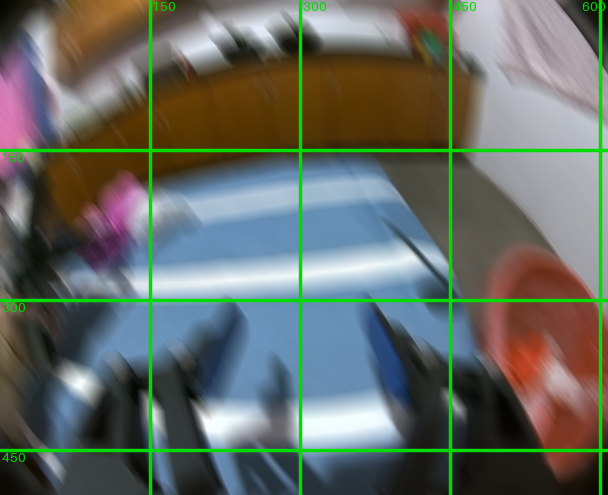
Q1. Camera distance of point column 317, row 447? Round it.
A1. ~11 centimeters.

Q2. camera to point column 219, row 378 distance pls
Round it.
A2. ~7 centimeters.

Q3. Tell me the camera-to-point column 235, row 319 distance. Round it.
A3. ~10 centimeters.

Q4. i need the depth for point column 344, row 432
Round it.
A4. ~11 centimeters.

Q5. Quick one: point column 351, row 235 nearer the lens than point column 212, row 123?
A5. Yes.

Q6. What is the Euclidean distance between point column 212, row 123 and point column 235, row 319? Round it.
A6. ~156 centimeters.

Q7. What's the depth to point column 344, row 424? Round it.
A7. ~12 centimeters.

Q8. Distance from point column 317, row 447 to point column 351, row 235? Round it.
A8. ~19 centimeters.

